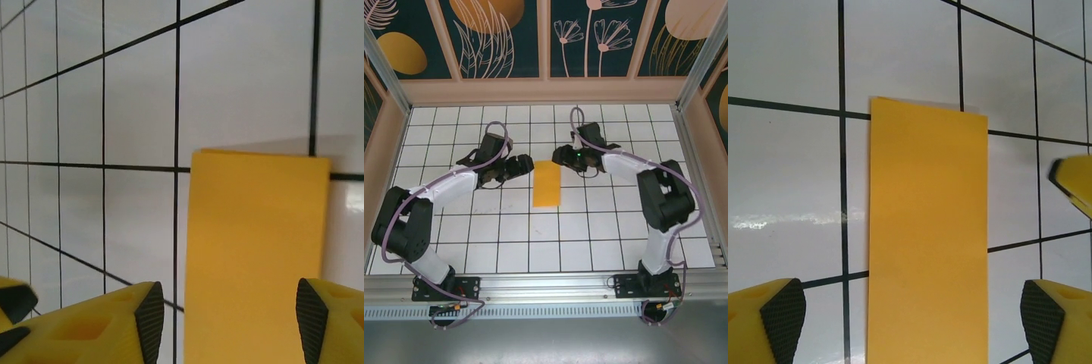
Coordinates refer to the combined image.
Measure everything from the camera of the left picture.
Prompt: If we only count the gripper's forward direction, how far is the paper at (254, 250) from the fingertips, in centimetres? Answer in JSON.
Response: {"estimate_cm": 6.9}

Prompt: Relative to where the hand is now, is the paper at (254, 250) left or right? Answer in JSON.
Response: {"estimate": "right"}

